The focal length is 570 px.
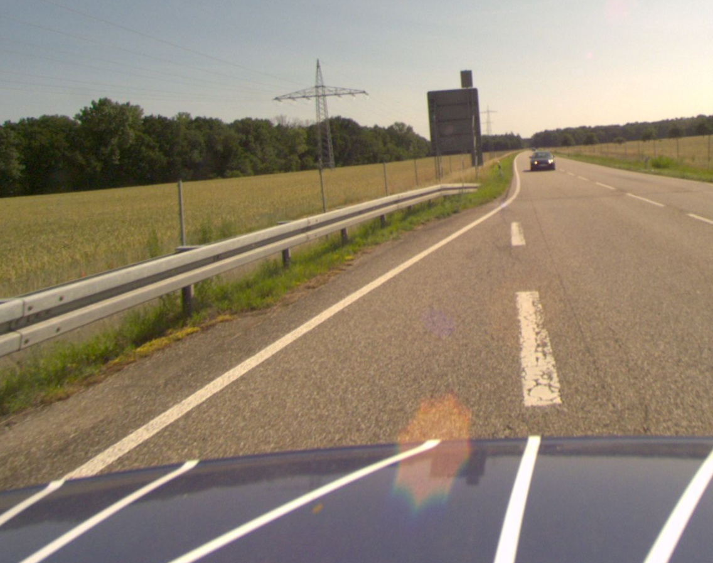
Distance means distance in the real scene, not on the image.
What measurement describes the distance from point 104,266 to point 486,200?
10.1 m

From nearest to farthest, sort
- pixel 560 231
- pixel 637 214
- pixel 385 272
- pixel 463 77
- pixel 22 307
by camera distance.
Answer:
pixel 385 272 → pixel 560 231 → pixel 637 214 → pixel 22 307 → pixel 463 77

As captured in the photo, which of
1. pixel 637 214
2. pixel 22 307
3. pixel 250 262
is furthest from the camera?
pixel 22 307

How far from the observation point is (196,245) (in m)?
20.5

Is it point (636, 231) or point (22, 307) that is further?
point (22, 307)

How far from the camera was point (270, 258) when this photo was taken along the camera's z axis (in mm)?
7219

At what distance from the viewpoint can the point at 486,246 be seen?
9.99 meters

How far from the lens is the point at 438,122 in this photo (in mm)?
28696

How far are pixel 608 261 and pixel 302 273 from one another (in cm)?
471

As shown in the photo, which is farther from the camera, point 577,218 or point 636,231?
point 577,218

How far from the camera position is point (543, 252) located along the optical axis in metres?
10.2

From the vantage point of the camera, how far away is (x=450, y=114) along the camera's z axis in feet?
93.6

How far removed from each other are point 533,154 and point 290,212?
20487 millimetres

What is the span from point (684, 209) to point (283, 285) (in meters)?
12.0

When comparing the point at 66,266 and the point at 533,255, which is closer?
the point at 533,255

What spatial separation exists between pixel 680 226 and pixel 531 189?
10638 millimetres

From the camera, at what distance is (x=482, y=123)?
92.4 ft

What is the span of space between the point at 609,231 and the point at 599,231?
0.25 meters

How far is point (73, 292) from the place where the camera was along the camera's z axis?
1589 centimetres

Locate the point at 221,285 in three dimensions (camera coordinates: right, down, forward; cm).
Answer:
(-120, -1, 630)

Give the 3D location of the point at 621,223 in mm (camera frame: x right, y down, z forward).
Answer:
(6278, -1169, 12772)

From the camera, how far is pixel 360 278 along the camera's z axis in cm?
837

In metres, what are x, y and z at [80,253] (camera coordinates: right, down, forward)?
(-7.17, -1.01, 19.05)
